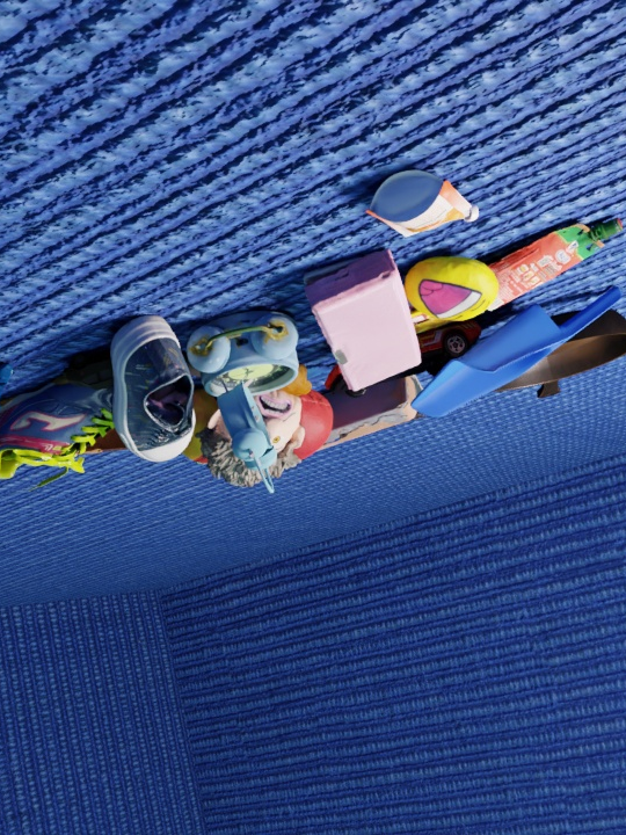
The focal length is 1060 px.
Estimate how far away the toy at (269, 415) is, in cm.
127.1
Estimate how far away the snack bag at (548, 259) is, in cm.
107.4
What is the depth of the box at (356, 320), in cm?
108.9
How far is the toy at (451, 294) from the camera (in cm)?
105.6
